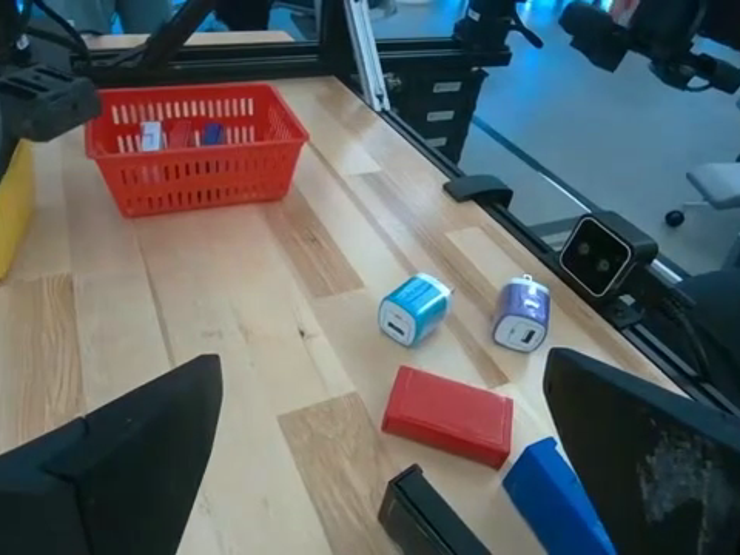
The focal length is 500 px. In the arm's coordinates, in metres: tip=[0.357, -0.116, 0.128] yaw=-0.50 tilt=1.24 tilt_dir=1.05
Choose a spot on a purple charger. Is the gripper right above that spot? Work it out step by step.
Purple charger: at (523, 313)
Going straight down, the gripper lands: below the picture
Gap right in the picture ~ 0.103 m
Gap up in the picture ~ 0.144 m
Picture right, in the arm's axes = (cos(yaw), sin(yaw)) = (cos(-0.50), sin(-0.50)) = (0.878, -0.479)
Picture up, in the arm's axes = (-sin(yaw), cos(yaw)) = (0.479, 0.878)
Move = gap right * picture right + gap up * picture up = 0.103 * (0.878, -0.479) + 0.144 * (0.479, 0.878) = (0.159, 0.077) m
Goal = tip + move = (0.357, -0.116) + (0.159, 0.077) = (0.516, -0.039) m
Distance to move = sqrt(0.159**2 + 0.077**2) = 0.177 m
Lined up (within 0.02 m)? 0.177 >= 0.02, so no
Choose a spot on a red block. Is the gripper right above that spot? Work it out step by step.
Red block: at (447, 417)
Going straight down, the gripper lands: below the picture
Gap right in the picture ~ 0.050 m
Gap up in the picture ~ 0.079 m
Picture right, in the arm's axes = (cos(yaw), sin(yaw)) = (cos(-0.50), sin(-0.50)) = (0.878, -0.479)
Picture up, in the arm's axes = (-sin(yaw), cos(yaw)) = (0.479, 0.878)
Move = gap right * picture right + gap up * picture up = 0.050 * (0.878, -0.479) + 0.079 * (0.479, 0.878) = (0.082, 0.045) m
Goal = tip + move = (0.357, -0.116) + (0.082, 0.045) = (0.439, -0.071) m
Distance to move = sqrt(0.082**2 + 0.045**2) = 0.094 m
Lined up (within 0.02 m)? 0.094 >= 0.02, so no
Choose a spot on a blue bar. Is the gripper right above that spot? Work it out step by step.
Blue bar: at (557, 494)
Going straight down, the gripper lands: below the picture
Gap right in the picture ~ 0.087 m
Gap up in the picture ~ 0.034 m
Picture right, in the arm's axes = (cos(yaw), sin(yaw)) = (cos(-0.50), sin(-0.50)) = (0.878, -0.479)
Picture up, in the arm's axes = (-sin(yaw), cos(yaw)) = (0.479, 0.878)
Move = gap right * picture right + gap up * picture up = 0.087 * (0.878, -0.479) + 0.034 * (0.479, 0.878) = (0.093, -0.012) m
Goal = tip + move = (0.357, -0.116) + (0.093, -0.012) = (0.450, -0.128) m
Distance to move = sqrt(0.093**2 + (-0.012)**2) = 0.094 m
Lined up (within 0.02 m)? 0.094 >= 0.02, so no
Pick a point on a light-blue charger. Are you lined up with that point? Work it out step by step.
Light-blue charger: at (413, 309)
Going straight down, the gripper lands: below the picture
Gap right in the picture ~ 0.037 m
Gap up in the picture ~ 0.141 m
Picture right, in the arm's axes = (cos(yaw), sin(yaw)) = (cos(-0.50), sin(-0.50)) = (0.878, -0.479)
Picture up, in the arm's axes = (-sin(yaw), cos(yaw)) = (0.479, 0.878)
Move = gap right * picture right + gap up * picture up = 0.037 * (0.878, -0.479) + 0.141 * (0.479, 0.878) = (0.100, 0.106) m
Goal = tip + move = (0.357, -0.116) + (0.100, 0.106) = (0.457, -0.010) m
Distance to move = sqrt(0.100**2 + 0.106**2) = 0.146 m
Lined up (within 0.02 m)? 0.146 >= 0.02, so no
